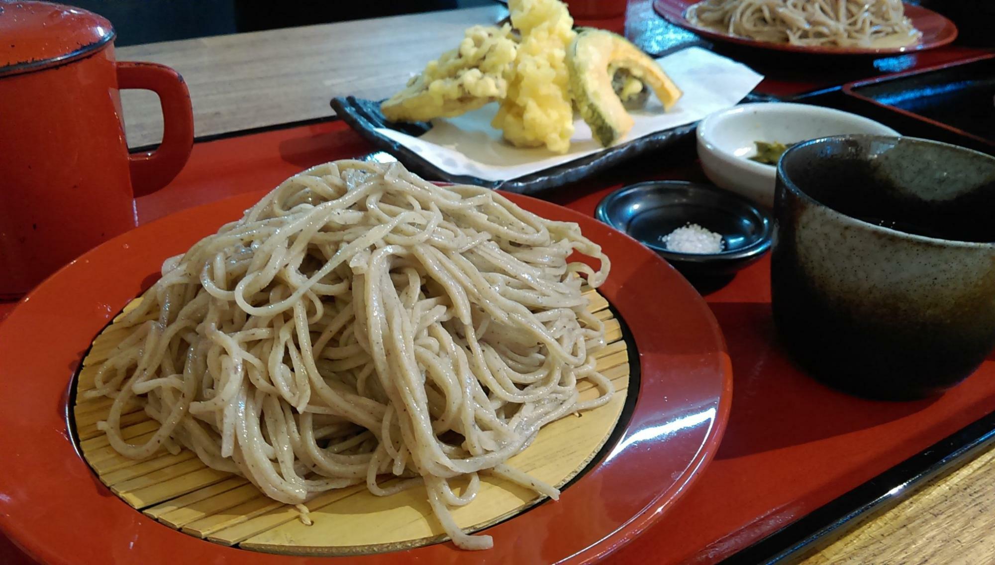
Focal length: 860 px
**Question:** Camera distance of the black rectangular plate @ (525, 183)?
**Answer:** Roughly 40.5 centimetres.

**Question:** Quick one: depth of the white ceramic bowl @ (767, 126)?
**Answer:** Looks like 45.3 centimetres.

**Question:** Give the 3D distance separating the bamboo mat @ (331, 508) and the black rectangular plate @ (525, 183).
**Answer:** Around 20.2 centimetres.

